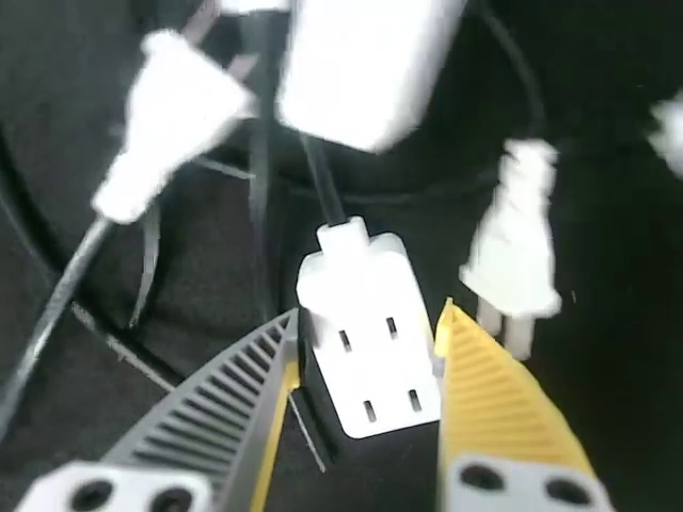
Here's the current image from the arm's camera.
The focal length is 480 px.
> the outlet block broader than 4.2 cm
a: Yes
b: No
b
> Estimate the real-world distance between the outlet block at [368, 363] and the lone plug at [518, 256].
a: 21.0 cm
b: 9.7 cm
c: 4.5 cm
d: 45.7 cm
c
